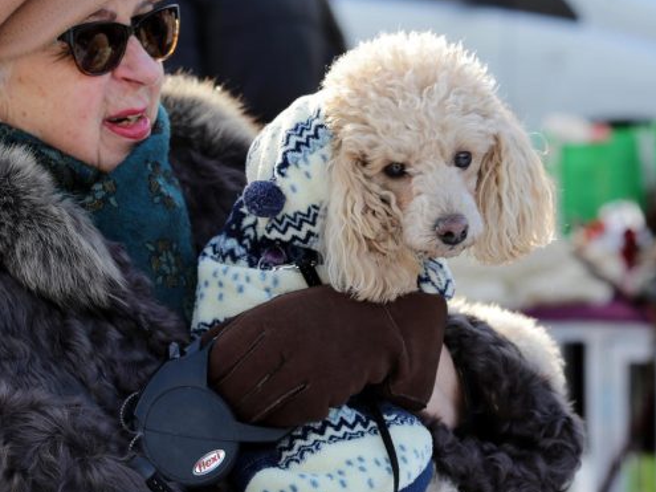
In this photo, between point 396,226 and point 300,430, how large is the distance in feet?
0.88

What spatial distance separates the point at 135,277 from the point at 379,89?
0.41 metres

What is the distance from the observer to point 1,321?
3.46m

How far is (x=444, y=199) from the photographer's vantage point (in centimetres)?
356

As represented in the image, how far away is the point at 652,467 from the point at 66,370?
215 inches

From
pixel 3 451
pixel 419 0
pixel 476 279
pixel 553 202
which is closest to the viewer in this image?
pixel 3 451

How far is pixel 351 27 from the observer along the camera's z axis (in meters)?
13.3

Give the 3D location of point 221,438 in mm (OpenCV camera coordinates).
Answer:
(-120, 218, 3448)

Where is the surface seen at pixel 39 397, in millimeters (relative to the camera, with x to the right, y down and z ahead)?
(-319, 167, 3364)

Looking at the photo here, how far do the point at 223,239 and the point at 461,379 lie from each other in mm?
528

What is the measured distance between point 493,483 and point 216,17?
253cm

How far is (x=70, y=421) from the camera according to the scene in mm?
3365

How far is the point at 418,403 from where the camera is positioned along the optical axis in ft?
12.4

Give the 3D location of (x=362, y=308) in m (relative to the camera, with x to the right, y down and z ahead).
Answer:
(0.04, 0.07, 3.63)

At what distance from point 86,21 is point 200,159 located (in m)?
0.54

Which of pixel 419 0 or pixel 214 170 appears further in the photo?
pixel 419 0

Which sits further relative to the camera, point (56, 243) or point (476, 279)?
point (476, 279)

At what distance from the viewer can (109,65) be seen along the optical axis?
3.85 m

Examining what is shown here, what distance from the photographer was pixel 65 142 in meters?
3.91

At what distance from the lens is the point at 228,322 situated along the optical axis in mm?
3616

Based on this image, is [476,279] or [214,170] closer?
[214,170]

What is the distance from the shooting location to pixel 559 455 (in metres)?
4.18

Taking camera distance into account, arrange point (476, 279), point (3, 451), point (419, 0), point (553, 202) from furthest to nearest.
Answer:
point (419, 0)
point (476, 279)
point (553, 202)
point (3, 451)
